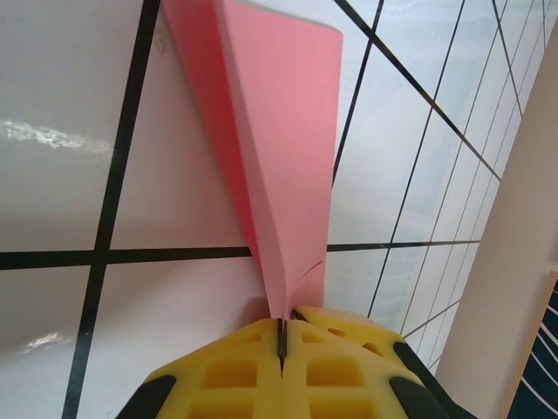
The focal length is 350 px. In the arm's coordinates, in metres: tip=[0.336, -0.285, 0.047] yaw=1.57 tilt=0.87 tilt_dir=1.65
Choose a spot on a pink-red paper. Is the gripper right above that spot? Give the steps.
Pink-red paper: pixel (262, 67)
Spot straight below the gripper: (198, 286)
Offset right in the image ~ 0.029 m
Offset up in the image ~ 0.067 m
Image right, in the arm's axes = (cos(yaw), sin(yaw)) = (cos(1.57), sin(1.57)) = (0.001, 1.000)
Image up, in the arm's axes = (-sin(yaw), cos(yaw)) = (-1.000, 0.001)
Move = offset right * image right + offset up * image up = 0.029 * (0.001, 1.000) + 0.067 * (-1.000, 0.001) = (-0.067, 0.029) m
New position = tip + move = (0.336, -0.285) + (-0.067, 0.029) = (0.269, -0.256) m
Distance to move = sqrt((-0.067)**2 + 0.029**2) = 0.073 m
Lined up (within 0.02 m)? 0.073 >= 0.02, so no
